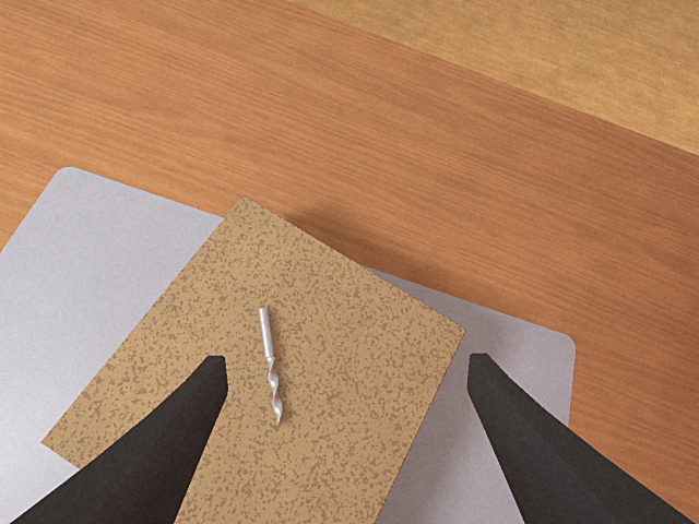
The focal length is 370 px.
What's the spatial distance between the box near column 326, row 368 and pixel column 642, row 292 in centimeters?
34.7 cm
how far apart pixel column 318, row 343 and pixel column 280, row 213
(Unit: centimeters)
15.2 cm
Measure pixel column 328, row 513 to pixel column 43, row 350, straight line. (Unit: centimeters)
26.1 cm
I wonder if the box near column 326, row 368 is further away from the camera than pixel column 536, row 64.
Nope
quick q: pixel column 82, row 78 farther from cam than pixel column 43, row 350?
Yep
